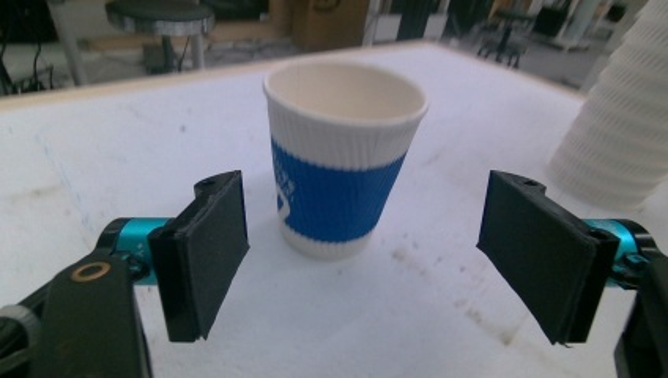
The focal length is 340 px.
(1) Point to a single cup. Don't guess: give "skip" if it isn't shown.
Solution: 344,158
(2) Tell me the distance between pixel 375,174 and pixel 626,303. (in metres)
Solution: 0.178 m
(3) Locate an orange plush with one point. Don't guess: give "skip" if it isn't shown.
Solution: skip
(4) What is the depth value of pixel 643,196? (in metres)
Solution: 0.273 m
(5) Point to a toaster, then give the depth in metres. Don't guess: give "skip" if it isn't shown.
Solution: skip
